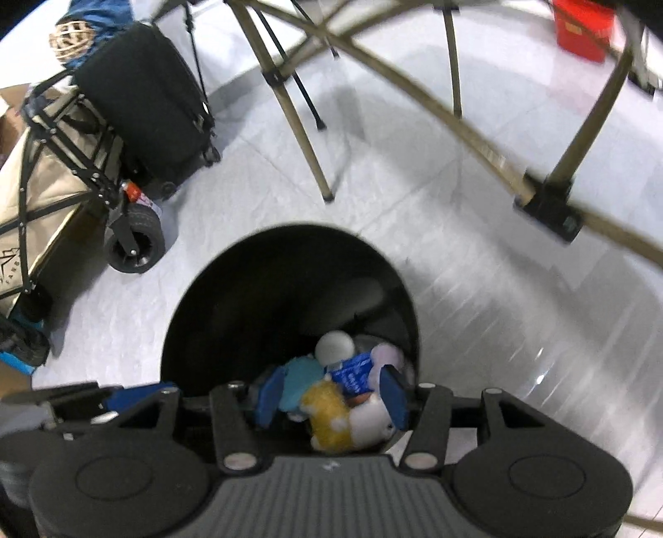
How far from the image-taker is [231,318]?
31.1 centimetres

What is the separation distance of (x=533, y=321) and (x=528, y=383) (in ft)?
0.325

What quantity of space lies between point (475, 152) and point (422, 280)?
335 mm

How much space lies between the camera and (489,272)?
1.514 feet

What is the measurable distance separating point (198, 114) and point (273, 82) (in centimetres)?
49.7

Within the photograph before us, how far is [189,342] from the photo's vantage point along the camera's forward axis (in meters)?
0.265

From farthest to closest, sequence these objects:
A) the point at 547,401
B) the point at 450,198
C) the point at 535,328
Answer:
the point at 450,198
the point at 535,328
the point at 547,401

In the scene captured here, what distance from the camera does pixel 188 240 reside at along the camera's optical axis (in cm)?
72.1

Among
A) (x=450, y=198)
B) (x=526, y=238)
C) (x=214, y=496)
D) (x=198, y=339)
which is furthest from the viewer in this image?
(x=450, y=198)

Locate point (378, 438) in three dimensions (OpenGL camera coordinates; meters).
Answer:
(0.055, -0.166, -0.338)

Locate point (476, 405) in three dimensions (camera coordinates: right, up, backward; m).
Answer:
(0.046, -0.034, -0.086)

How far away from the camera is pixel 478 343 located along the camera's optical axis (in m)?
0.424

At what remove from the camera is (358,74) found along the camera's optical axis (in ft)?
2.759

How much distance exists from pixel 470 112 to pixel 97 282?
4.085 feet

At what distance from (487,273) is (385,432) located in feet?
0.992

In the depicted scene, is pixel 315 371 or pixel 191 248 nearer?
pixel 315 371

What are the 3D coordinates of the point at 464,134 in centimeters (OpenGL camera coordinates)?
(8.7, 10.8, -16.9)

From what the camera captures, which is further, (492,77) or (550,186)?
(492,77)

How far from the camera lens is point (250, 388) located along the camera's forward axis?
4.19 inches

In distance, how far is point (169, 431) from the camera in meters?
0.065

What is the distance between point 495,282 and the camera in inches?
17.77

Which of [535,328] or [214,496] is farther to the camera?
[535,328]

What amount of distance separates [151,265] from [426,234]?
26.69 inches
